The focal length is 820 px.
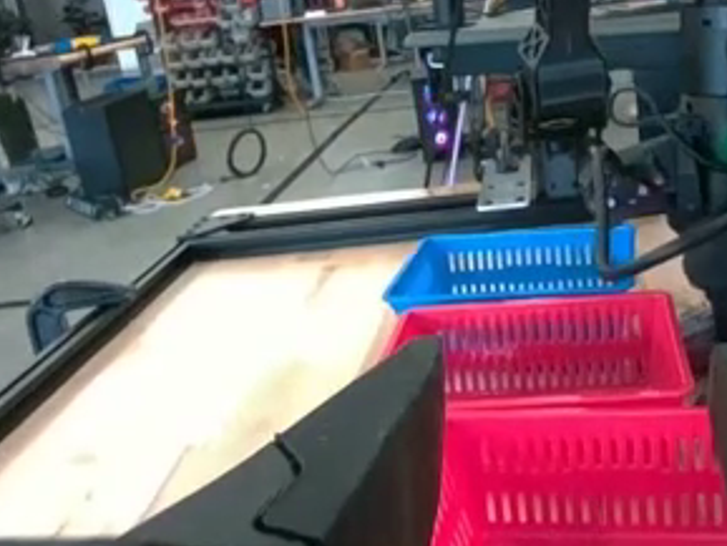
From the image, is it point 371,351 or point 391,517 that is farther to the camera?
point 371,351

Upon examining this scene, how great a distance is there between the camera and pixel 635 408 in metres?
0.370

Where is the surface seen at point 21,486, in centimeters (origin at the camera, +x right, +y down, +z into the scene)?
(-20.7, 13.1, 55.3)

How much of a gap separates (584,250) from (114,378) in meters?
0.382

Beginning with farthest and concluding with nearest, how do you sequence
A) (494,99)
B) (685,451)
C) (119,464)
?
1. (494,99)
2. (119,464)
3. (685,451)

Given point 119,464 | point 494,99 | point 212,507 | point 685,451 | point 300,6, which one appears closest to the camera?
point 212,507

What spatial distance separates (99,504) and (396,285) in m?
0.227

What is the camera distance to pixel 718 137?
39.8 cm

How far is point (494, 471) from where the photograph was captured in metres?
0.399

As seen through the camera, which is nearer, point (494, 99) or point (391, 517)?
point (391, 517)

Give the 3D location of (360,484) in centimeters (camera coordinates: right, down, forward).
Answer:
(0.0, 1.7, 6.9)

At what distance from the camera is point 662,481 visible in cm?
37.0

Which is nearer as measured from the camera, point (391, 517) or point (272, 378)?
point (391, 517)

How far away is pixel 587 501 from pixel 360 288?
41.2cm

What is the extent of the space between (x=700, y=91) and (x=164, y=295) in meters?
0.595

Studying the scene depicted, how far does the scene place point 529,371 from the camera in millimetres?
501

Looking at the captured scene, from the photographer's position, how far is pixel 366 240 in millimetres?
897

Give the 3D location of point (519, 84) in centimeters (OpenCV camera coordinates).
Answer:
(13.8, -16.7, 70.3)

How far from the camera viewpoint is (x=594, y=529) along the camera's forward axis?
39.3cm

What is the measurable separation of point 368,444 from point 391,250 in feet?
2.577

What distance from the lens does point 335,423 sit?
81mm

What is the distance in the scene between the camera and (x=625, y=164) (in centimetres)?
46.1

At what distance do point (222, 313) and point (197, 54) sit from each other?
3994 mm
